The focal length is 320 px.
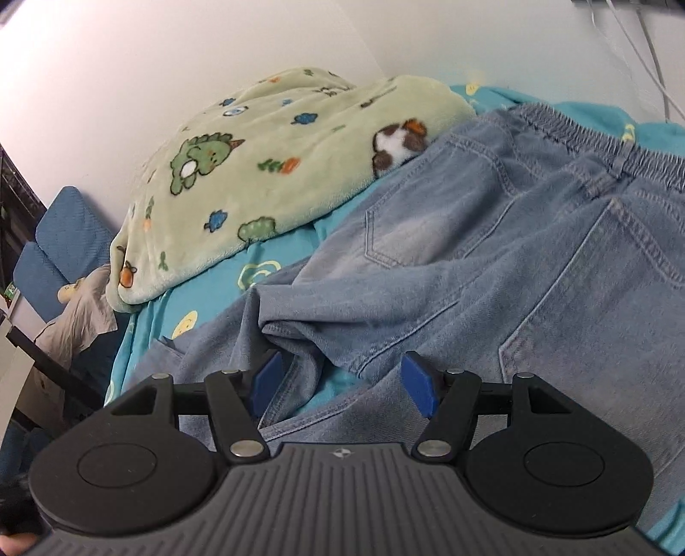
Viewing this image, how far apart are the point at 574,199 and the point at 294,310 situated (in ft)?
0.783

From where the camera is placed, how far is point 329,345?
221 millimetres

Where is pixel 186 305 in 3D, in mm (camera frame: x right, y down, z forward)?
(-280, 48, 520)

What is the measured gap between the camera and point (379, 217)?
33.1 cm

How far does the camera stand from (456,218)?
260 mm

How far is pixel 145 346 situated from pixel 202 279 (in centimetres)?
17.5

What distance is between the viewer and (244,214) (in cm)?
52.3

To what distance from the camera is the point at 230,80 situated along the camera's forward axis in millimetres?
921

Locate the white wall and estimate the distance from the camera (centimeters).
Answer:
[129,64], 76.2 centimeters

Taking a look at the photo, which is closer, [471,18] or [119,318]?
[471,18]

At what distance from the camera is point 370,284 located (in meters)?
0.231

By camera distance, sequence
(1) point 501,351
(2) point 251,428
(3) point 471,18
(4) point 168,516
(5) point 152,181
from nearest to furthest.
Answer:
(4) point 168,516, (2) point 251,428, (1) point 501,351, (3) point 471,18, (5) point 152,181

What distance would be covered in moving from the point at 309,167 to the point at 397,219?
0.252m

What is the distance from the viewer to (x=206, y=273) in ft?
1.835

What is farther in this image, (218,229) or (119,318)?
(119,318)

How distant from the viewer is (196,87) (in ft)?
2.950

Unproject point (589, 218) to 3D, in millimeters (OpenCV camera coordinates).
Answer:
(162, -40, 163)

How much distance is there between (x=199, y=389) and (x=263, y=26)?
47.61 inches
